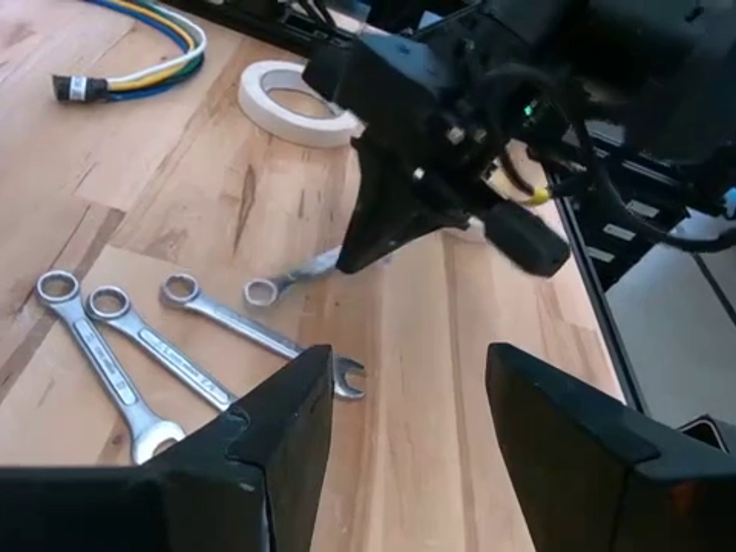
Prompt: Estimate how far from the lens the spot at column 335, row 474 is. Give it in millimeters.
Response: 243 millimeters

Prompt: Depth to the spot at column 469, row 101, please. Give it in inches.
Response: 8.5 inches

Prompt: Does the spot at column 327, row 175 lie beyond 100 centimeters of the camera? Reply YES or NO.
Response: NO

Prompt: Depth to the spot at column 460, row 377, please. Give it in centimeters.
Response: 31.3 centimeters

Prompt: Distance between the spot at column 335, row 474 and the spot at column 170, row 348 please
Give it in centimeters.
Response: 10.5 centimeters

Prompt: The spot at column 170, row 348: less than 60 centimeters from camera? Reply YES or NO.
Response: YES

